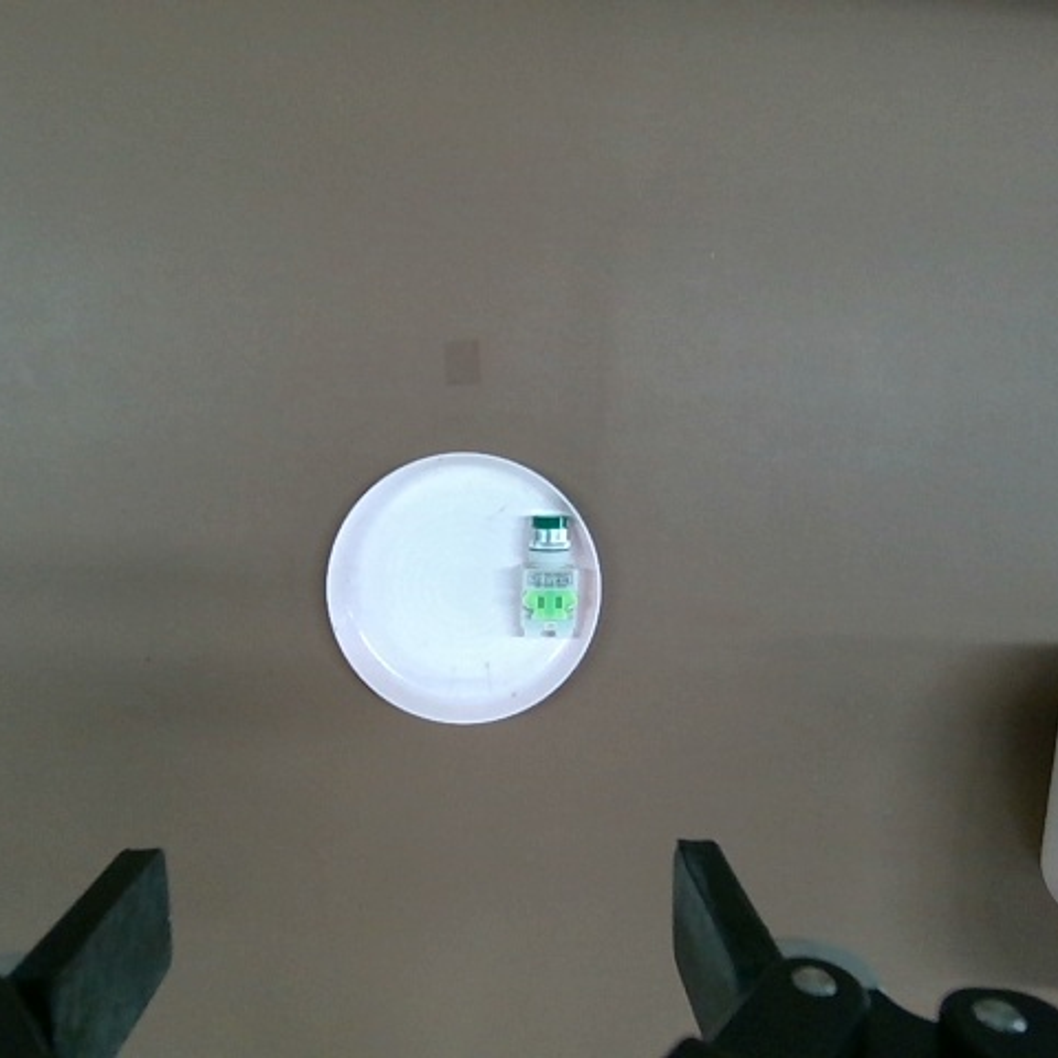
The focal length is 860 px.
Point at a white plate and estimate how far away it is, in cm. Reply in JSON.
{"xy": [433, 545], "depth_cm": 58.7}
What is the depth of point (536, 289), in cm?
56.9
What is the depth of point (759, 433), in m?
0.580
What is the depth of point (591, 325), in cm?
57.1
